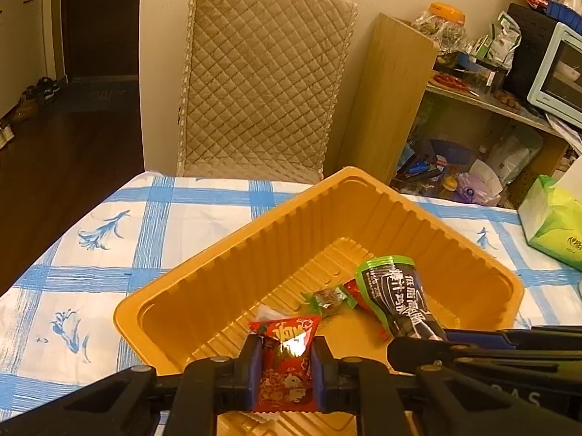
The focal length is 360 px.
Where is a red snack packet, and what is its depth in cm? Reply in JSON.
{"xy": [286, 361], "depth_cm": 14.2}
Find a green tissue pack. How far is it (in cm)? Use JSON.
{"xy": [564, 230], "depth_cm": 39.8}
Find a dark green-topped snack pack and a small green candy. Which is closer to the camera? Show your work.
Dark green-topped snack pack: pixel (397, 295), depth ≈ 20.4 cm
Small green candy: pixel (328, 299), depth ≈ 29.9 cm
Compare the depths: 20.4 < 29.9
Answer: dark green-topped snack pack
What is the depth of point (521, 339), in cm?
16.2
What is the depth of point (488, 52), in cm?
90.8
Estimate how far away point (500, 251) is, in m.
0.420
